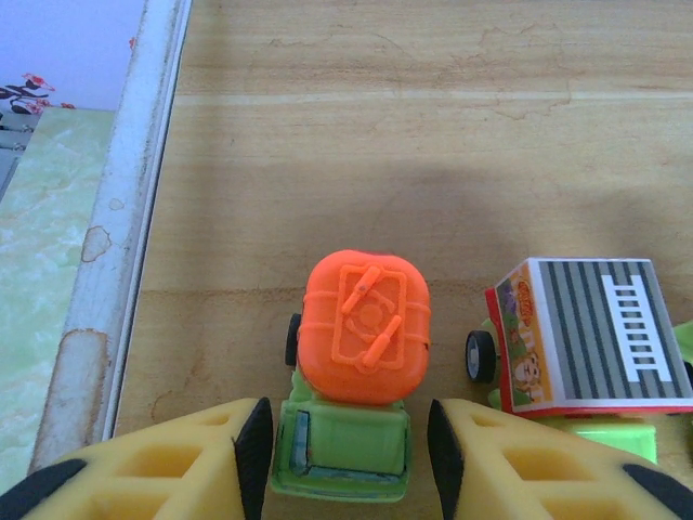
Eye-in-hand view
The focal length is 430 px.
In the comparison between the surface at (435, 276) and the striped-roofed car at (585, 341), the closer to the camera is the striped-roofed car at (585, 341).
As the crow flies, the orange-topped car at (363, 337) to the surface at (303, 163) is 7 centimeters.
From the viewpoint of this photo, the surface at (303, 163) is 14 centimeters away.
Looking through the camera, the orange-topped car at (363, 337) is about 8 centimeters away.
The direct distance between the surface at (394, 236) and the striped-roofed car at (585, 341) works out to 6 centimeters.
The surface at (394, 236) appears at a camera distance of 13 centimeters.
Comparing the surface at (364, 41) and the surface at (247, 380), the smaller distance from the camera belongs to the surface at (247, 380).
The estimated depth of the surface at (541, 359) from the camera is 8 centimeters.
